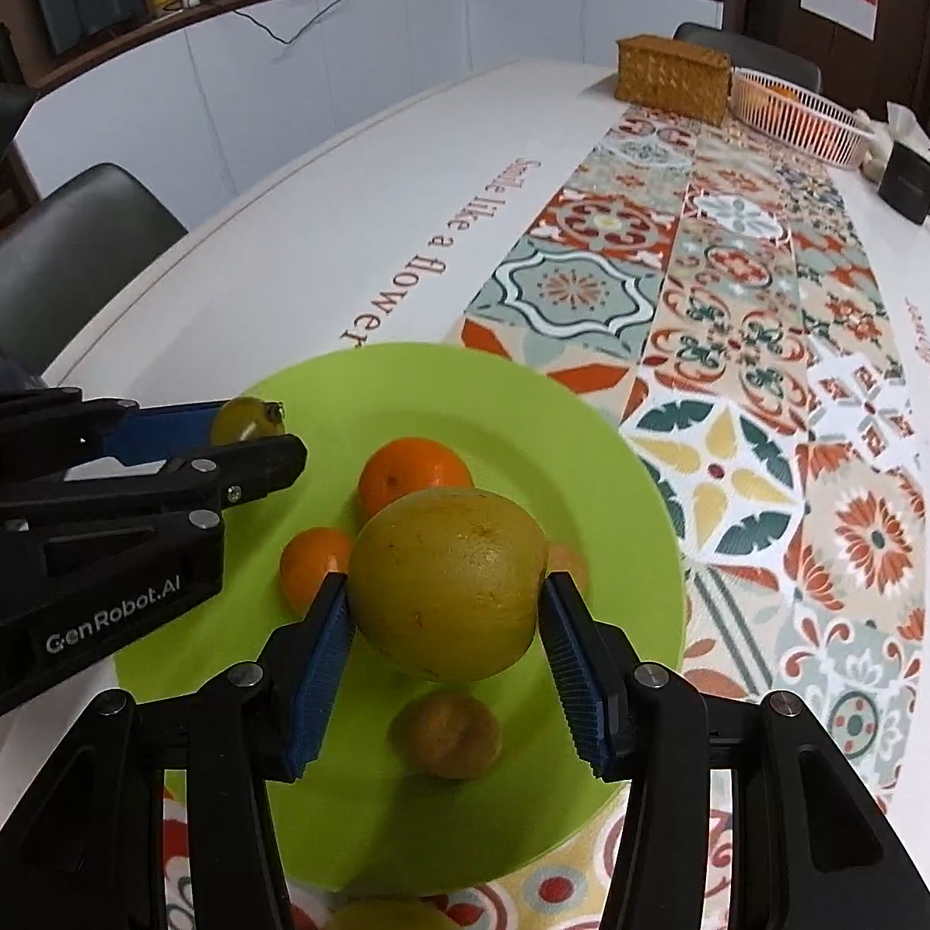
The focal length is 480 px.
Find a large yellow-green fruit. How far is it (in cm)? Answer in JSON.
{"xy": [450, 581], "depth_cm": 9.5}
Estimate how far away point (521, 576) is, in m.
0.100
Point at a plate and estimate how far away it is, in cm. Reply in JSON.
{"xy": [369, 749], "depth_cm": 13.7}
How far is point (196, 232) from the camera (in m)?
0.359
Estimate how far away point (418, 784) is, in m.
0.126
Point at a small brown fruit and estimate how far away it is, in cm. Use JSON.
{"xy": [446, 732], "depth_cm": 12.0}
